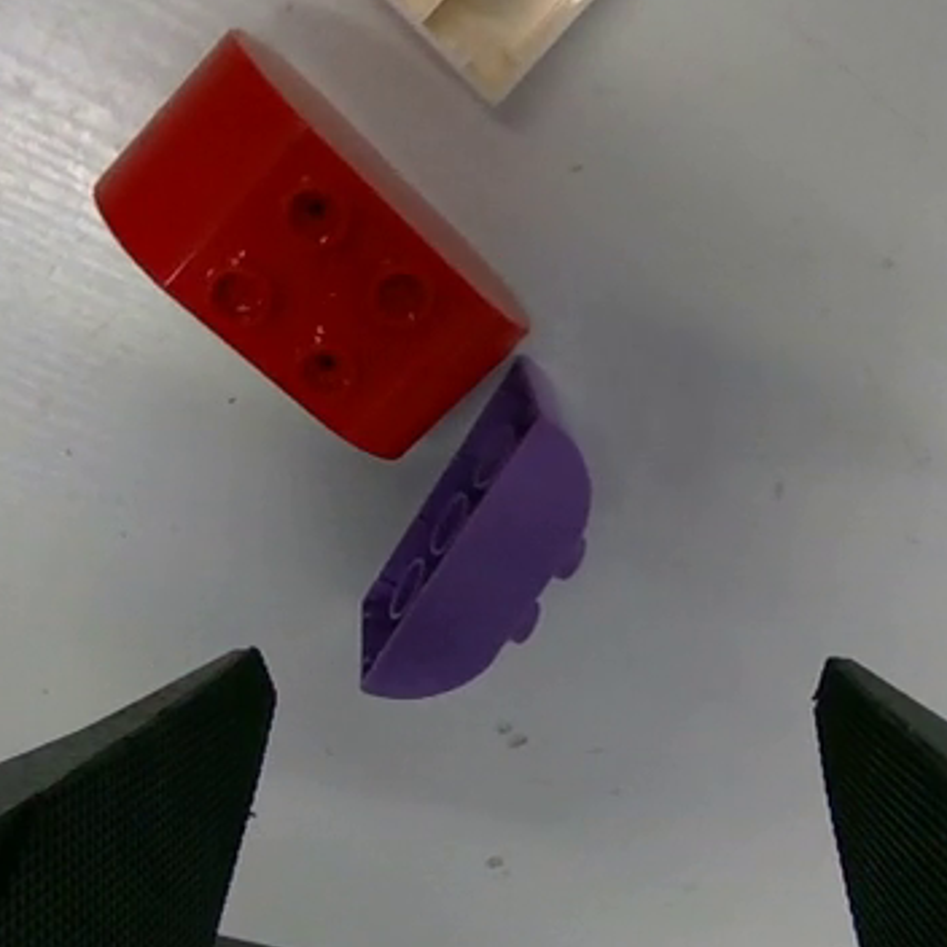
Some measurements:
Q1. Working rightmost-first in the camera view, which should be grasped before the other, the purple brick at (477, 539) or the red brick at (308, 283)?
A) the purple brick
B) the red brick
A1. A)

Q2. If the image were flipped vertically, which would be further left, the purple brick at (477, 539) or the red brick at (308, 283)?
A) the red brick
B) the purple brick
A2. A)

